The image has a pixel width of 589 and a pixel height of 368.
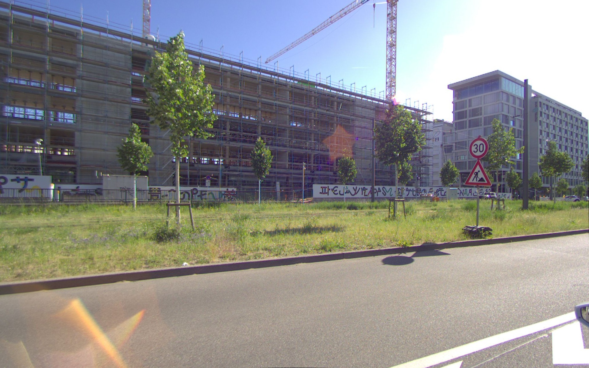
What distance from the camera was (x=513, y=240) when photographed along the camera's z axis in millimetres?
8538

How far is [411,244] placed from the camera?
7.27 m

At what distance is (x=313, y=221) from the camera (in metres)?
12.7

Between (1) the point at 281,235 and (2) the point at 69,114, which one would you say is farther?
(2) the point at 69,114

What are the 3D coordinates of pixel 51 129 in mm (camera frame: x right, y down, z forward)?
(-30429, -6732, 37391)

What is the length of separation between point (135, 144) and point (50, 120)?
2240 centimetres

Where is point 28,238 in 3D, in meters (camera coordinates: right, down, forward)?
(-7.84, 1.45, 8.82)

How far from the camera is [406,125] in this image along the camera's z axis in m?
13.9

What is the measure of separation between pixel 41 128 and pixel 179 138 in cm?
3949

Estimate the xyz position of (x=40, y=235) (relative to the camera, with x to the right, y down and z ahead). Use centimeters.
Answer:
(-719, 133, 848)

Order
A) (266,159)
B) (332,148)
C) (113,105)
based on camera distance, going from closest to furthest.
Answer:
(266,159) < (113,105) < (332,148)

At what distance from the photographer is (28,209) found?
17.5 meters

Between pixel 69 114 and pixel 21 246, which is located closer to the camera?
pixel 21 246

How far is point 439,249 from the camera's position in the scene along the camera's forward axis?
7.25 metres

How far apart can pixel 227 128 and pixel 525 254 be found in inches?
1742

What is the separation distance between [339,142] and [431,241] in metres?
58.8

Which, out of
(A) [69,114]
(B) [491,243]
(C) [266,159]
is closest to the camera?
(B) [491,243]

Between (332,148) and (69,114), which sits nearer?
(69,114)

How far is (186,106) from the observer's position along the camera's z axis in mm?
8522

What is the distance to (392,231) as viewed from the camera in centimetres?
868

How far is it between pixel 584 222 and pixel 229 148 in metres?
46.4

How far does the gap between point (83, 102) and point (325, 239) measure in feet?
136

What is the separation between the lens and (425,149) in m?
74.3
